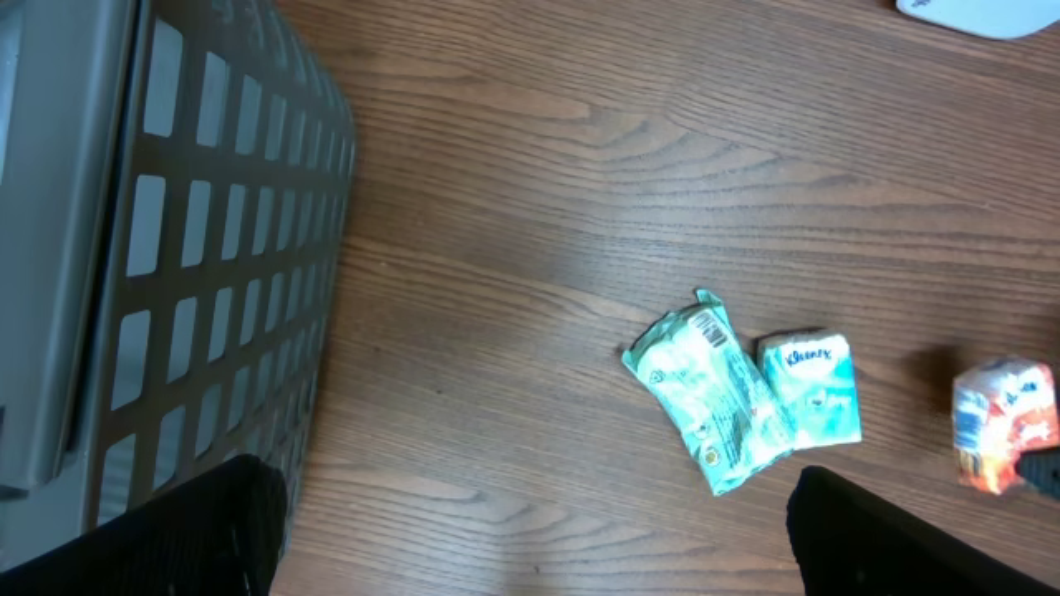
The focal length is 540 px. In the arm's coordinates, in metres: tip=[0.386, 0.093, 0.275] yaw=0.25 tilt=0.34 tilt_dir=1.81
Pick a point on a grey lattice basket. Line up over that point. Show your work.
Grey lattice basket: at (216, 242)
Going straight down, the gripper lands at: (529, 300)
Offset right in the picture ≈ -0.101 m
Offset up in the picture ≈ 0.041 m
Picture right, in the arm's axes = (cos(yaw), sin(yaw)) = (cos(0.25), sin(0.25)) = (0.969, 0.247)
Picture up, in the arm's axes = (-sin(yaw), cos(yaw)) = (-0.247, 0.969)
Move = offset right × picture right + offset up × picture up = -0.101 × (0.969, 0.247) + 0.041 × (-0.247, 0.969) = (-0.108, 0.015) m
New position = tip + move = (0.386, 0.093) + (-0.108, 0.015) = (0.278, 0.108) m
Length of the move = √((-0.108)² + 0.015²) = 0.109 m
Lined up before moving (within 0.02 m)? 0.109 ≥ 0.02, so no
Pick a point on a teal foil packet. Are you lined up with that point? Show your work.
Teal foil packet: at (686, 358)
Going straight down, the gripper lands at: (529, 300)
Offset right in the picture ≈ 0.105 m
Offset up in the picture ≈ -0.034 m
Picture right, in the arm's axes = (cos(yaw), sin(yaw)) = (cos(0.25), sin(0.25)) = (0.969, 0.247)
Picture up, in the arm's axes = (-sin(yaw), cos(yaw)) = (-0.247, 0.969)
Move = offset right × picture right + offset up × picture up = 0.105 × (0.969, 0.247) + (-0.034) × (-0.247, 0.969) = (0.110, -0.007) m
New position = tip + move = (0.386, 0.093) + (0.110, -0.007) = (0.496, 0.086) m
Length of the move = √(0.110² + (-0.007)²) = 0.110 m
Lined up (within 0.02 m)? 0.110 ≥ 0.02, so no
